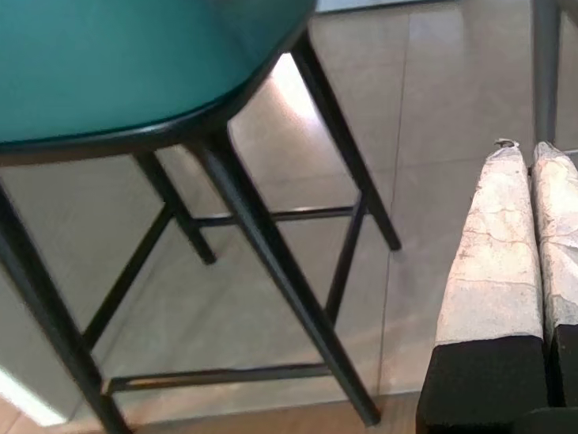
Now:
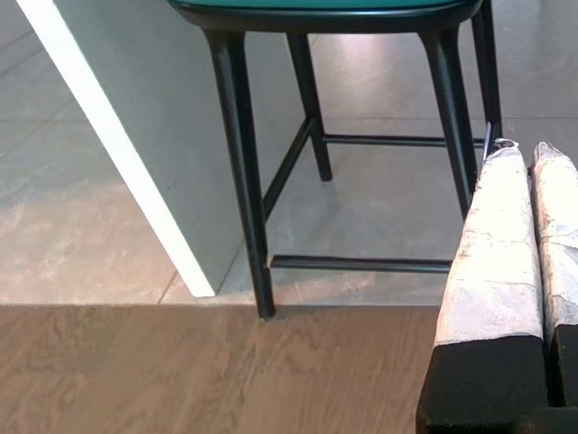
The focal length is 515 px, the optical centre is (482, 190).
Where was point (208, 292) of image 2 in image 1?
[57, 420]
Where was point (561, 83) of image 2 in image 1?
[470, 119]
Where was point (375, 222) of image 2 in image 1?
[258, 308]
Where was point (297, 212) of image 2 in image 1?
[174, 306]
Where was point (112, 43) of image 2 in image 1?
out of view
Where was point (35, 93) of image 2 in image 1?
out of view
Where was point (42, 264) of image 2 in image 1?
out of view
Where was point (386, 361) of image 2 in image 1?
out of view
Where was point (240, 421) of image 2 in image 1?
out of view
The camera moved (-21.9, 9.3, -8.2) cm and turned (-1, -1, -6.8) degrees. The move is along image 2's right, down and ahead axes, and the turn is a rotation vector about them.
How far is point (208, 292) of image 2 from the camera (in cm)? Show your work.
Match in image 1: (57, 420)
Lens distortion: too large to triangulate
Depth ≈ 93.8 cm
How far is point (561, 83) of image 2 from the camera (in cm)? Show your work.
Match in image 1: (470, 119)
Lens distortion: small
Without the rotation = (470, 119) rotated by (1, 1, 6.8) degrees = (488, 109)
Disparity in x = 488 - 561 = -73 px
Pixels from centre = 488 - 482 = 6 px
Depth = (focal length × move right - pixels from centre × move ahead) / disparity = (515 × (-21.9) - 6 × (-8.2)) / (-73) = (-11278.5 - (-49.2)) / (-73) = -11229.3 / (-73) = 153.8 cm
